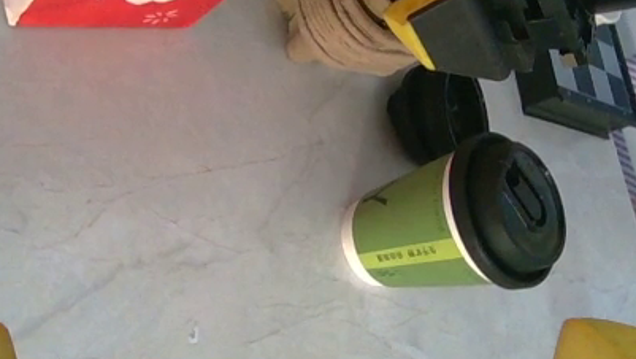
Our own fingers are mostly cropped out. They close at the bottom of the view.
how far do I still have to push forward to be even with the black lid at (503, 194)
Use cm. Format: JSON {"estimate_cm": 20.9}
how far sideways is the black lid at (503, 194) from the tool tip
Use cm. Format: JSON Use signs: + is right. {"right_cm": 11.9}
